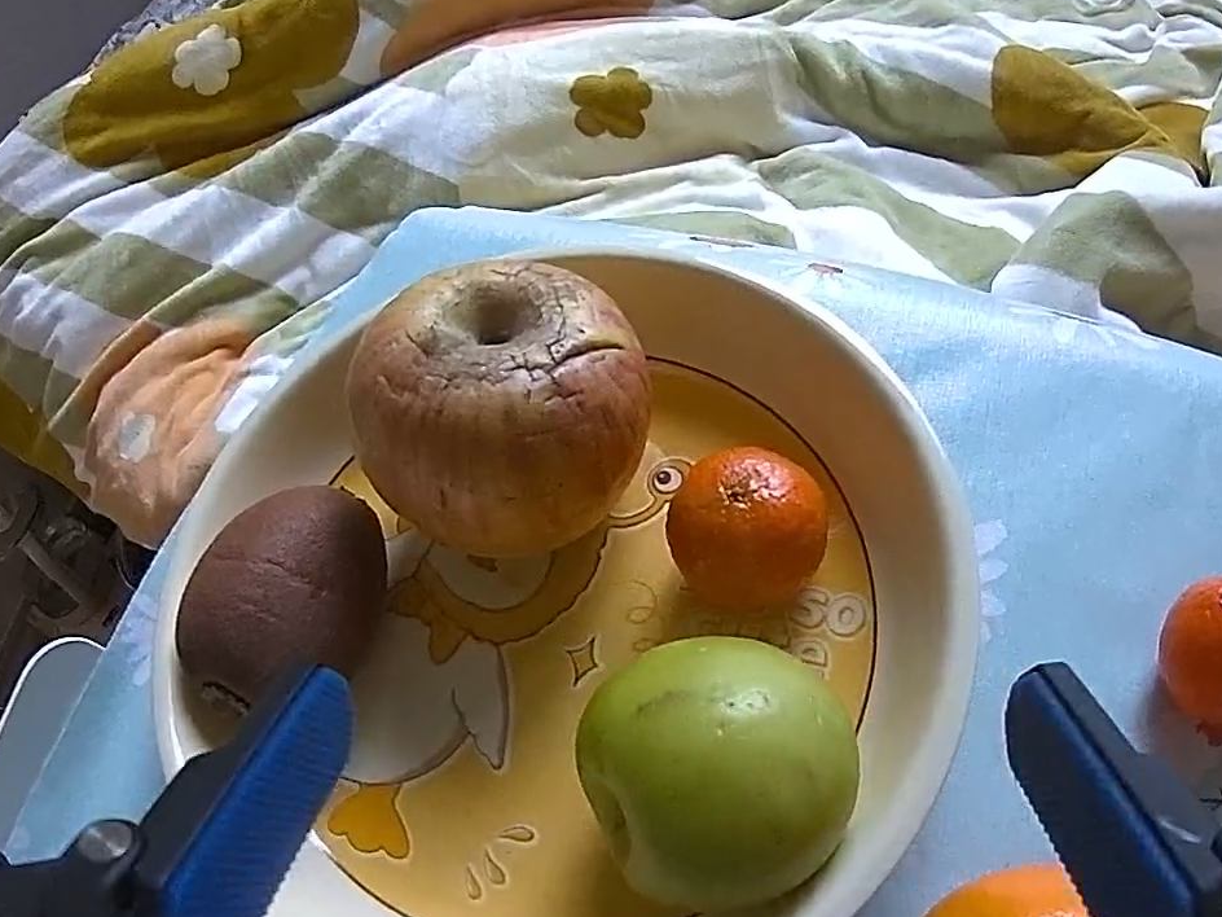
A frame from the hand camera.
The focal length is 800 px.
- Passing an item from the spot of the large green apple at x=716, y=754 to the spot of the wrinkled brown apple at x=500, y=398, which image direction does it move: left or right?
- left
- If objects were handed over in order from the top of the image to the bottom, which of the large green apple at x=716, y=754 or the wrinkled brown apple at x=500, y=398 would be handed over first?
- the wrinkled brown apple
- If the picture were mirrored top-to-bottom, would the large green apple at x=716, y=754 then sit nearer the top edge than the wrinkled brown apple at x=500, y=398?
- yes
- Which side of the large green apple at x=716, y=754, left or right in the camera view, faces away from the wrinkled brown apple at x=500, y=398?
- right
